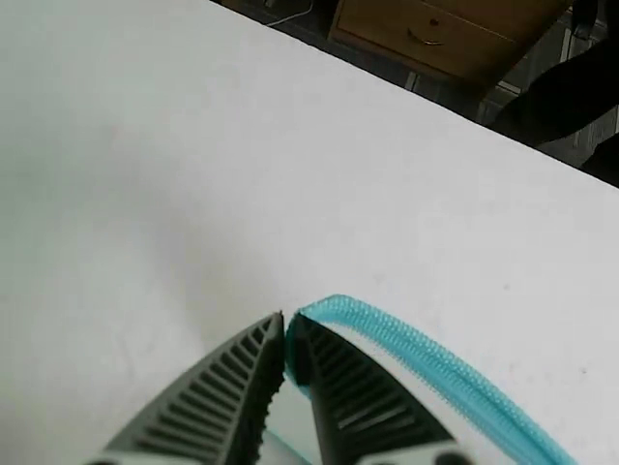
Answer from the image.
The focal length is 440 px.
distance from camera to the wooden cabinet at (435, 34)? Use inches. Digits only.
49.6

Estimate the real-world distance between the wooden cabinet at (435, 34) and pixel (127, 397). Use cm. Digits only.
128.6

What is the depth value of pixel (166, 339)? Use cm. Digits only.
28.2

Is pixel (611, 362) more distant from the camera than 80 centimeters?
No

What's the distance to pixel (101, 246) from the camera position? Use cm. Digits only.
29.3

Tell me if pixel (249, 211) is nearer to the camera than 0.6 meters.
Yes

